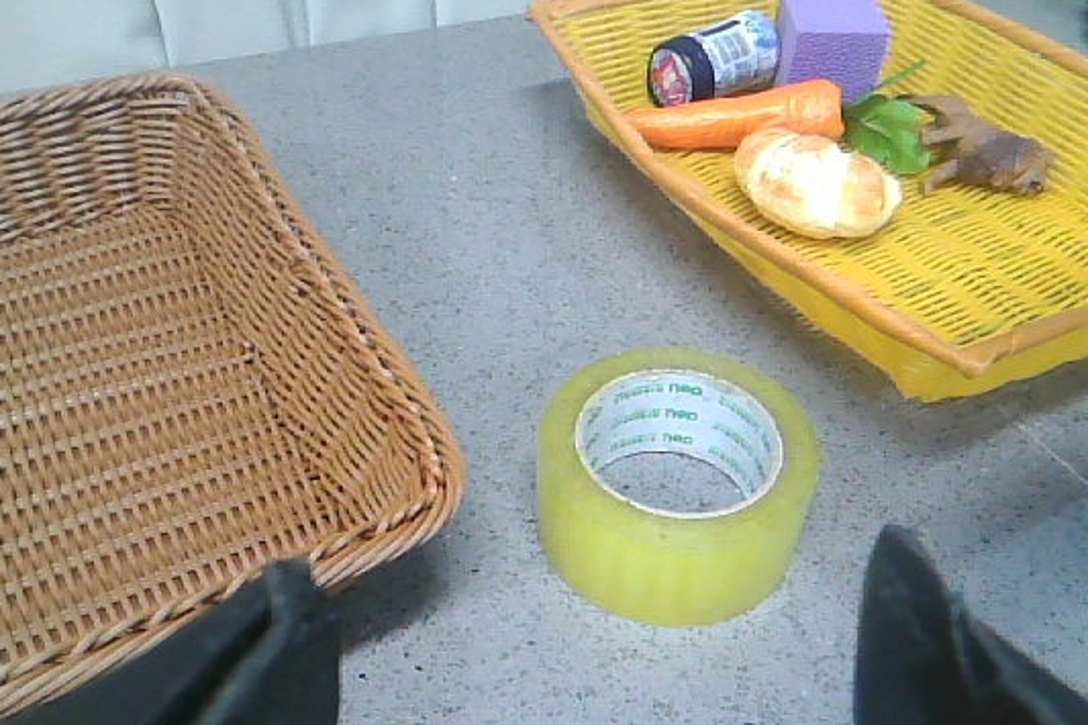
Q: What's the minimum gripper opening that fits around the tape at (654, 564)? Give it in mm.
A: 104 mm
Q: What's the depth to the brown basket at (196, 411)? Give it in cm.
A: 43.0 cm
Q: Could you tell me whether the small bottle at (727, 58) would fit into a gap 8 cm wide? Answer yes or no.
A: yes
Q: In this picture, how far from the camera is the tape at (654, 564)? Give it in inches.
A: 14.3 in
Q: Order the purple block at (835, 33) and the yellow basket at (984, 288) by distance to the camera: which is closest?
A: the yellow basket
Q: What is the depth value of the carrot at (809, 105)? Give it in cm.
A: 60.8 cm
